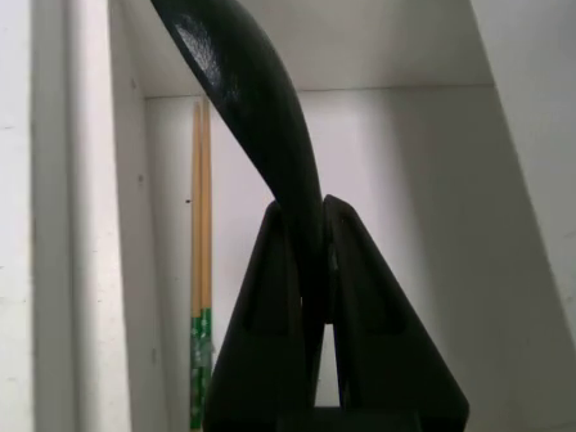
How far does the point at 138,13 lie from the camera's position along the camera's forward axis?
23.1 centimetres

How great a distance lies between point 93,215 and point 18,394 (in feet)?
0.224

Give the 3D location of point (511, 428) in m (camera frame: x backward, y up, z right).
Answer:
(-0.263, -0.133, 0.139)

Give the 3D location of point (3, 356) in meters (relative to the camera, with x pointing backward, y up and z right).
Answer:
(-0.124, -0.042, -0.086)

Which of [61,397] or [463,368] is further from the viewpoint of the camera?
[463,368]

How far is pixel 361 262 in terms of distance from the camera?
0.092 metres

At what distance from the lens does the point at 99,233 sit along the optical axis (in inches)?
6.43

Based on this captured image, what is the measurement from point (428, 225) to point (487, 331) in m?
0.078

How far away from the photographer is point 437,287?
28.1 cm

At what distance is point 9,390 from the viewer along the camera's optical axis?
0.123 meters

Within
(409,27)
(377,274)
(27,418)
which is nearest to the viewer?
(377,274)

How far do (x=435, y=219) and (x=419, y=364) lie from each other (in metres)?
0.235

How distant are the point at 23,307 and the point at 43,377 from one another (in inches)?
0.90

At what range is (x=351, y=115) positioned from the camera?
308 mm

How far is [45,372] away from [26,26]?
0.408 ft

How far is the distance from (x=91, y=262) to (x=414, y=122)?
0.238 meters

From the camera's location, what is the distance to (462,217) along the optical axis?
293mm

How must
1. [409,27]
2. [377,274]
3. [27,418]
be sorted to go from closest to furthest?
[377,274] < [27,418] < [409,27]

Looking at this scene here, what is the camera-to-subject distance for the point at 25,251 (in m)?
0.134

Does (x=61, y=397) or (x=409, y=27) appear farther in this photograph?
(x=409, y=27)

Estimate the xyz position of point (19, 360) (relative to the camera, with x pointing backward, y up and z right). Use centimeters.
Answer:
(-12.6, -4.4, -8.2)

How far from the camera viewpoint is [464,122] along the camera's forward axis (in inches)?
12.12

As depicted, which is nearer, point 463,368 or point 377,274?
point 377,274
